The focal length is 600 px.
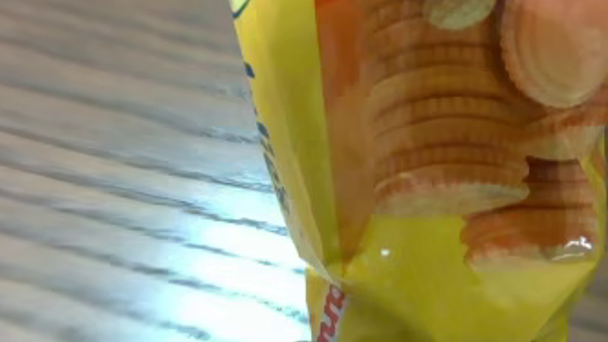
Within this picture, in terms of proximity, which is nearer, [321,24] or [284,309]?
[321,24]

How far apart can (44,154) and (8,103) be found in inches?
0.61

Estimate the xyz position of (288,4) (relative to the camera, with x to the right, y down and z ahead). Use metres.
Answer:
(-0.001, -0.018, 0.066)

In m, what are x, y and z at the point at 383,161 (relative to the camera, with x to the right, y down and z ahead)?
(0.009, -0.001, 0.069)

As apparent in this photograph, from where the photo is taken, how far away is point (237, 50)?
5.87 inches

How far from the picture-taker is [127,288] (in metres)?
0.173

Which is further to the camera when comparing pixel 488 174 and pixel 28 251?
pixel 28 251

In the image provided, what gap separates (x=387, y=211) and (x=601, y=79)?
0.099 feet

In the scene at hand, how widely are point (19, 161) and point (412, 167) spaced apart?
13.3cm

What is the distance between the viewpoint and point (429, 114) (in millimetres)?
66

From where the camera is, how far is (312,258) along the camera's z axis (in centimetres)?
7.6

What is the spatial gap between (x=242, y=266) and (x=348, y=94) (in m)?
0.104

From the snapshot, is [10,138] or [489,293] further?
[10,138]

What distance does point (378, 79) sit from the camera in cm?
6.7

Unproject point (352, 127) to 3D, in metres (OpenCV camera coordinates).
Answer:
(0.006, -0.005, 0.069)

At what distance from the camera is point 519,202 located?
0.226ft

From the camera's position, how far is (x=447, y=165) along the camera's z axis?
67mm

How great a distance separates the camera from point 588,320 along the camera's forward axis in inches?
5.81

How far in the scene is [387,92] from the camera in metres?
0.067

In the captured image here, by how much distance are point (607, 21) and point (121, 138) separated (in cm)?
12.6

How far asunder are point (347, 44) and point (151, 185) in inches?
4.24
